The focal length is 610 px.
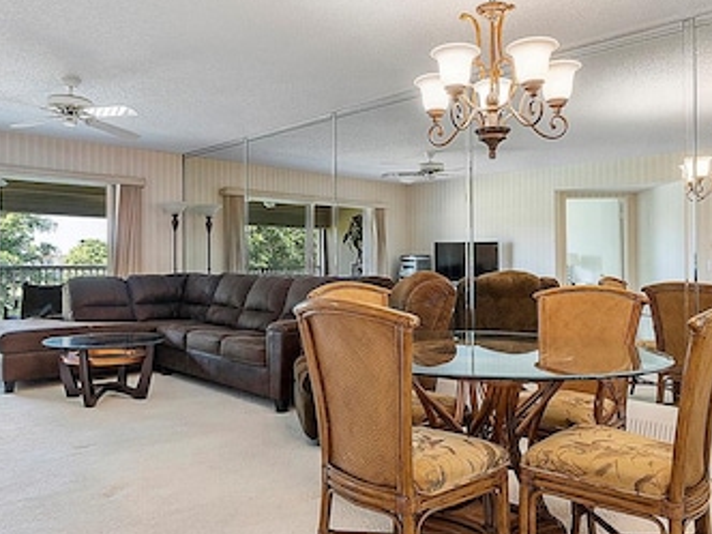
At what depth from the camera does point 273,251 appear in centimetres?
704

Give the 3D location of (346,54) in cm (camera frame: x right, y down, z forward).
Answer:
(-7, -140, 405)

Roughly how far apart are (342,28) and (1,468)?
9.86ft

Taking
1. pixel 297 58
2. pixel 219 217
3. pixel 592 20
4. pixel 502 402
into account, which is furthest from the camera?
pixel 219 217

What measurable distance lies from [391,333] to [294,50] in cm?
279

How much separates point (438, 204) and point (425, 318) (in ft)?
5.93

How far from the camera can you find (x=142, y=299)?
6481 mm

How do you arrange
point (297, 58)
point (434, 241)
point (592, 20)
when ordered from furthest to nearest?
point (434, 241), point (297, 58), point (592, 20)

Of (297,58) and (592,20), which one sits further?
(297,58)

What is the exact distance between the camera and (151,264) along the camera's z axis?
7.50 m

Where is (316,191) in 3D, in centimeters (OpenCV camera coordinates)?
(-44, -81, 664)

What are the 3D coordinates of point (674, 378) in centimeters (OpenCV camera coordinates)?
(156, 55, 306)

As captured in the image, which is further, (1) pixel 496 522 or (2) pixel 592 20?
(2) pixel 592 20

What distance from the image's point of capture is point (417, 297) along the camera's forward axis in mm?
3613

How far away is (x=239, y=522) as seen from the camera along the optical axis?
2479 mm

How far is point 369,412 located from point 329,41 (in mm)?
2703

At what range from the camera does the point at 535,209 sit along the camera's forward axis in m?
4.47

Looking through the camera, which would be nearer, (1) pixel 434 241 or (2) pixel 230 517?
(2) pixel 230 517

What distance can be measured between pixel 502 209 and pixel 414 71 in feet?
3.90

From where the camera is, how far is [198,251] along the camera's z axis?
25.4 feet

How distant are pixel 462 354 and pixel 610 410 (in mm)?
811

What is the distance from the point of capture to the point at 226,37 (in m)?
3.73

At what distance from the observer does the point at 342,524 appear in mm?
2480
